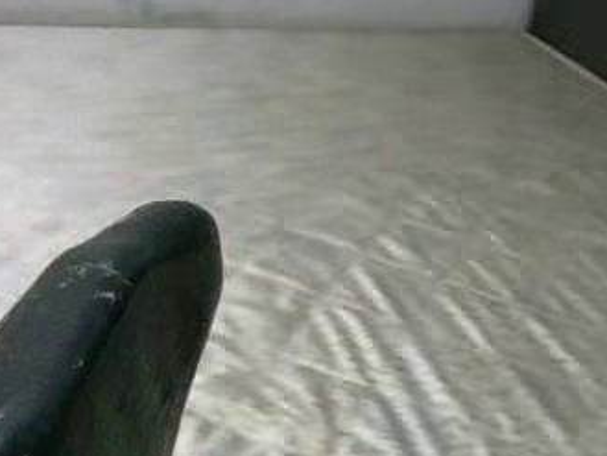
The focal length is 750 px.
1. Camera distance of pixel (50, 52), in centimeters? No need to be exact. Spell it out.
one hundred seventeen centimetres
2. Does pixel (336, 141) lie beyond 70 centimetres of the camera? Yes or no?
yes
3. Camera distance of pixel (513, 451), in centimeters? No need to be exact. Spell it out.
fifty-nine centimetres
